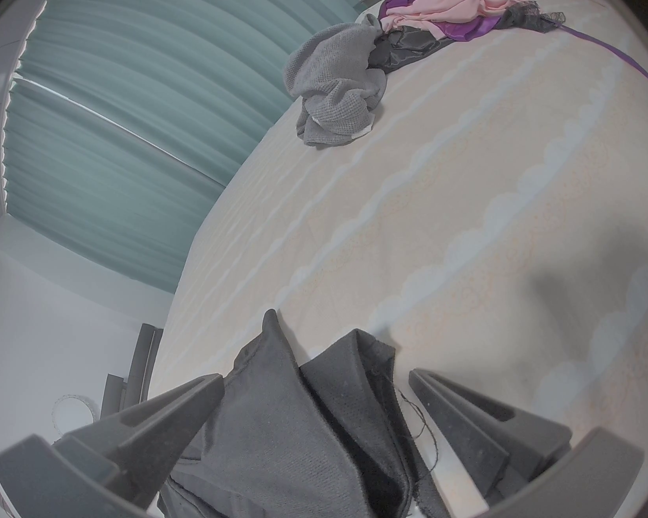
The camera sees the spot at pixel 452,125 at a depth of 5.2 inches.
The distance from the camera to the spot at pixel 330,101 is 7.6 inches.
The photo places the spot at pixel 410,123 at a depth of 6.7 inches.
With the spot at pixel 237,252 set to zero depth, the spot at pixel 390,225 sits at -8.5 inches.
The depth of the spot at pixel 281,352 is 5.4 inches.
